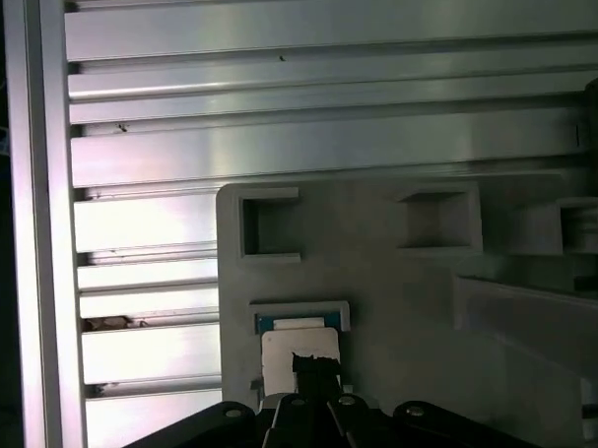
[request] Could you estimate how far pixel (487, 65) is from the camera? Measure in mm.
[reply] 251 millimeters.
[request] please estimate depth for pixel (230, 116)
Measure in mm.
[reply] 243 millimeters.
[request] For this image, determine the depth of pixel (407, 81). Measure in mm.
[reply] 249 millimeters.
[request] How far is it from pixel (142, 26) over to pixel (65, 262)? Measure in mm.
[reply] 154 millimeters.
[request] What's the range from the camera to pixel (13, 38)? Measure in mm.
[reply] 234 millimeters.
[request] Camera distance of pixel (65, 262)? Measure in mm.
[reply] 232 millimeters.
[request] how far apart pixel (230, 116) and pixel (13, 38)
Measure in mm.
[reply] 141 millimeters.
